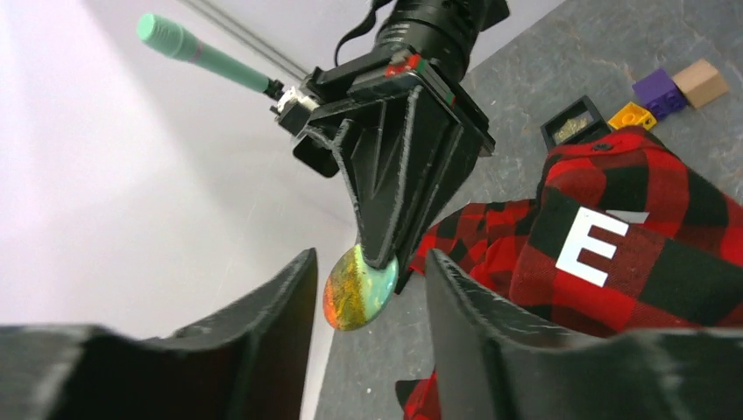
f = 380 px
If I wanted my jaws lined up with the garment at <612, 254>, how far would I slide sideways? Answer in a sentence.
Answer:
Measured sideways from the fingers, the position of the garment at <612, 254> is 4.9 inches right.
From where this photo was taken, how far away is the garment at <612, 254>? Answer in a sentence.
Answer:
Along the camera's viewing axis, the garment at <612, 254> is 7.7 inches out.
